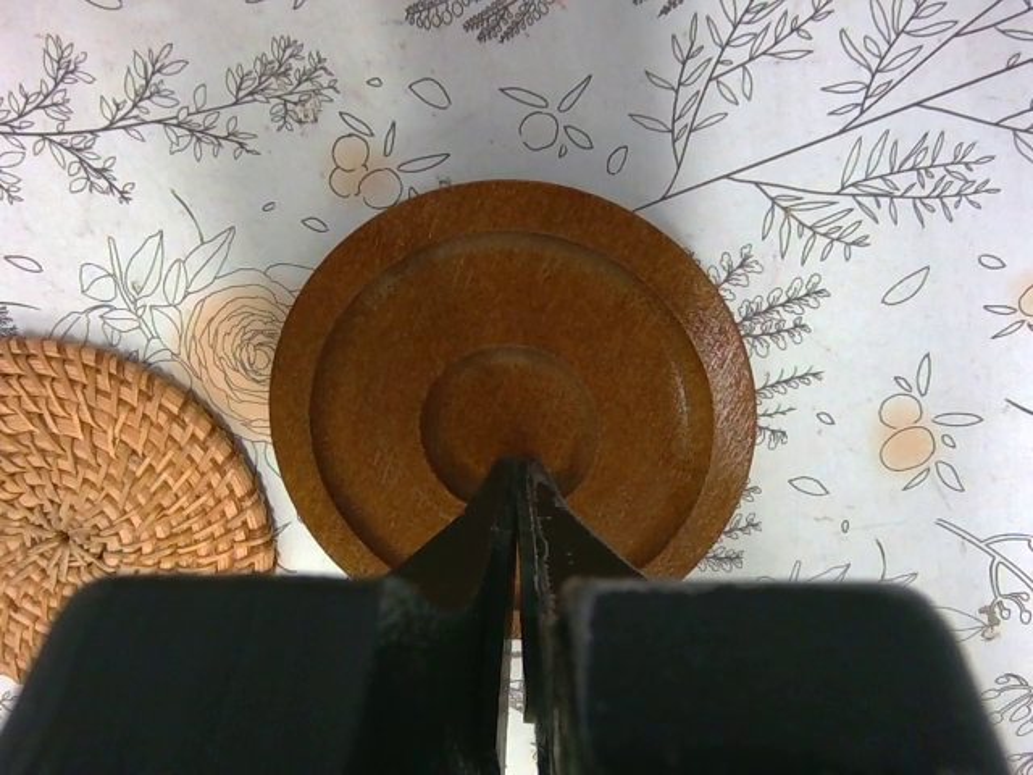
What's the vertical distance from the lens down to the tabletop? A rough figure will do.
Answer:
It's 145 millimetres up.
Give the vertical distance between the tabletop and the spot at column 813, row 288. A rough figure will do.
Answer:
It's 0 millimetres up.
